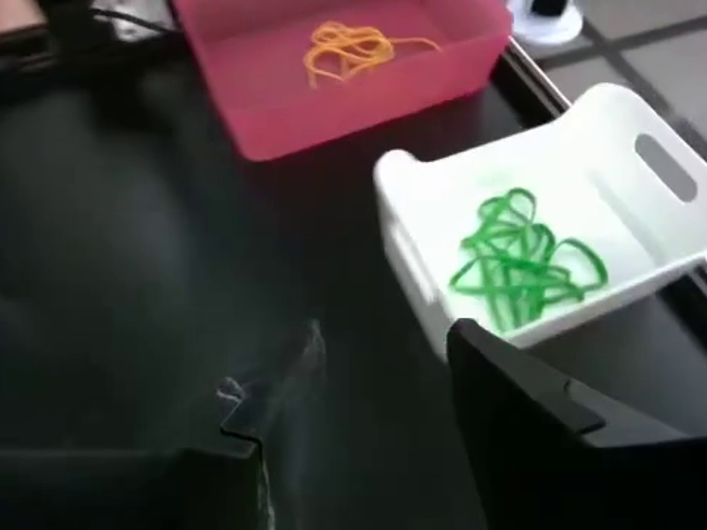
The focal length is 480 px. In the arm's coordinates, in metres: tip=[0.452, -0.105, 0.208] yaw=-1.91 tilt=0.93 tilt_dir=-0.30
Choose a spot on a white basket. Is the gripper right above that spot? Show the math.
White basket: pixel (609, 205)
Going straight down, the gripper lands at: (382, 480)
Gap right in the picture ≈ 0.180 m
Gap up in the picture ≈ 0.191 m
Picture right, in the arm's axes = (cos(yaw), sin(yaw)) = (cos(-1.91), sin(-1.91)) = (-0.333, -0.943)
Picture up, in the arm's axes = (-sin(yaw), cos(yaw)) = (0.943, -0.333)
Move = gap right × picture right + gap up × picture up = 0.180 × (-0.333, -0.943) + 0.191 × (0.943, -0.333) = (0.120, -0.233) m
New position = tip + move = (0.452, -0.105) + (0.120, -0.233) = (0.572, -0.338) m
Length of the move = √(0.120² + (-0.233)²) = 0.262 m
Lined up (within 0.02 m)? 0.262 ≥ 0.02, so no
